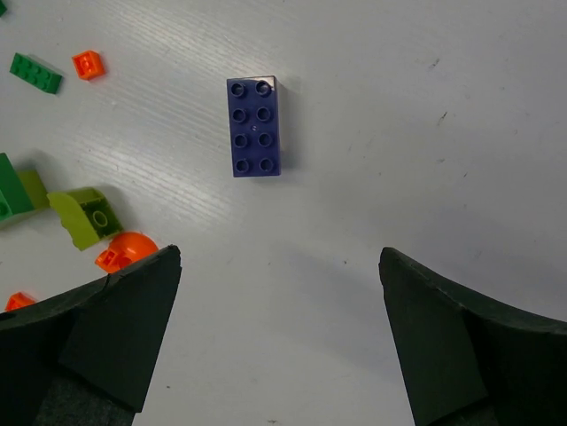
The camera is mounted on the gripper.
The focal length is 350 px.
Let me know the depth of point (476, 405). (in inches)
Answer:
about 2.9 in
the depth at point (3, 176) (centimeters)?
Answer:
about 25.0 cm
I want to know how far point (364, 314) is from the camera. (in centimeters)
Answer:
about 27.0 cm
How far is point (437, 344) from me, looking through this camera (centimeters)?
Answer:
about 9.0 cm
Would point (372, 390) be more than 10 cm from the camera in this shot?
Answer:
yes
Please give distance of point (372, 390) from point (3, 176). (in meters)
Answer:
about 0.325 m
